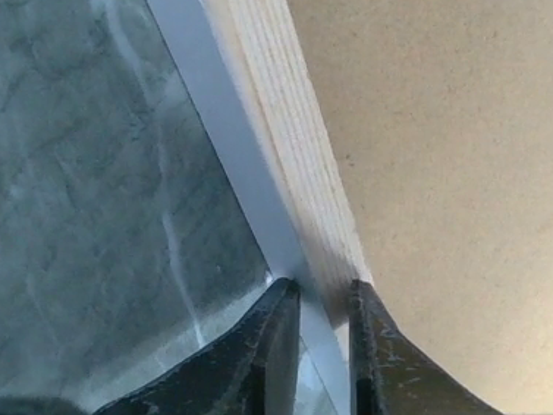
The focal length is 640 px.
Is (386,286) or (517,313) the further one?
(517,313)

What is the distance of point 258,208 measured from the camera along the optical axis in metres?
0.14

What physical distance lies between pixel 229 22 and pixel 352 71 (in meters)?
0.04

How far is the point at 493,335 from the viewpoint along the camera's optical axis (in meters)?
0.23

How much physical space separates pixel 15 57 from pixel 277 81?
4.3 cm

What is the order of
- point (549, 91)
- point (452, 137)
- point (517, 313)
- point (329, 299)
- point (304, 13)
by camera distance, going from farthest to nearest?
point (517, 313) > point (549, 91) > point (452, 137) > point (329, 299) > point (304, 13)

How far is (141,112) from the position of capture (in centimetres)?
12.1

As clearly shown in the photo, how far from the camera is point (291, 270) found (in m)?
0.15

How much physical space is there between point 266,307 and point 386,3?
0.233 feet

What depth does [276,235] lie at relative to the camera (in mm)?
141

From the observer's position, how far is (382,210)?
0.536 ft

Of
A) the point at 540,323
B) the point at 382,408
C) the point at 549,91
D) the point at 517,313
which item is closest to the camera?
the point at 382,408

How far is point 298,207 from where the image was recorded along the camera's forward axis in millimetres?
131

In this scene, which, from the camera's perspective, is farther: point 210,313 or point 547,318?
point 547,318

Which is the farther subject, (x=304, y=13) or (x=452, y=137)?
(x=452, y=137)

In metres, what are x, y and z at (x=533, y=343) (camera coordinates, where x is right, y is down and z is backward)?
(0.110, 0.058, -0.258)

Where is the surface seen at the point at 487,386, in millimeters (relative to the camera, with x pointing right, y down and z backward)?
(85, 72, -245)

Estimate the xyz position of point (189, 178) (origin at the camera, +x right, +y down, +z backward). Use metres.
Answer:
(-0.017, -0.006, -0.133)

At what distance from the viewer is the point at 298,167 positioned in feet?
0.42

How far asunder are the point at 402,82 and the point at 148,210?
0.219 ft

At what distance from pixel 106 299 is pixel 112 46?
5.0 cm

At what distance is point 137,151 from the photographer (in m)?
0.12

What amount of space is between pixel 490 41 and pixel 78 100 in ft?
0.35
